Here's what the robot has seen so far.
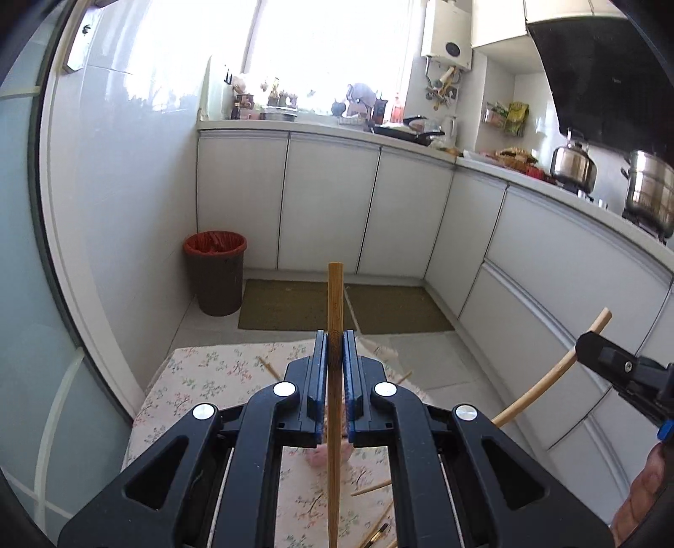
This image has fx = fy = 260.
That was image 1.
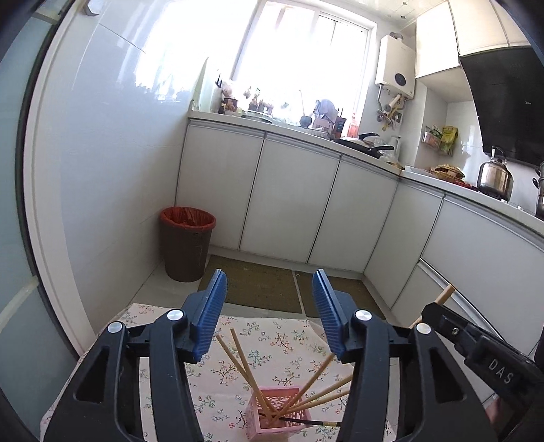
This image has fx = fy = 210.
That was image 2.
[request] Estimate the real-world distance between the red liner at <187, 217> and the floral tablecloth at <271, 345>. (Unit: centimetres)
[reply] 79 cm
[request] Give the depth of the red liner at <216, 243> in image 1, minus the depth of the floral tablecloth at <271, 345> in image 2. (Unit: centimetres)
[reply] 64 cm
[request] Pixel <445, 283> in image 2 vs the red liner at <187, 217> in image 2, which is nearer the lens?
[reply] Pixel <445, 283> in image 2
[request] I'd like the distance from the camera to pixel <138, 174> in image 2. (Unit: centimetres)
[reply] 63 cm
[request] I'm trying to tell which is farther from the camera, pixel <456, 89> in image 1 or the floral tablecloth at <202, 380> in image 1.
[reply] Pixel <456, 89> in image 1
